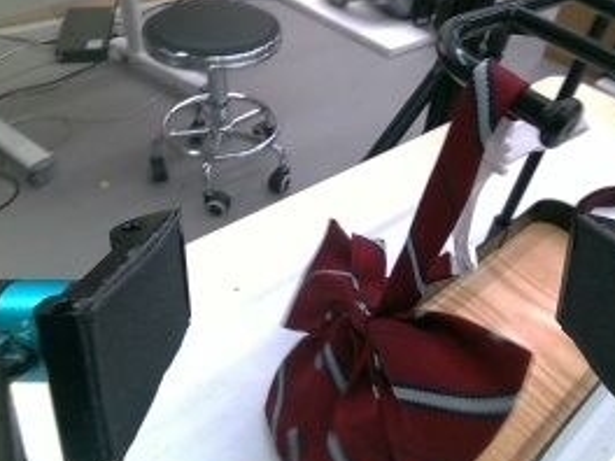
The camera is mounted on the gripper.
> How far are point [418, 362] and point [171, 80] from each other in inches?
68.7 inches
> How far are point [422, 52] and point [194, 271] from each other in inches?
77.5 inches
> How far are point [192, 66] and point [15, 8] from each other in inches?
30.0 inches
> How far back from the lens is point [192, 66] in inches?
42.4 inches
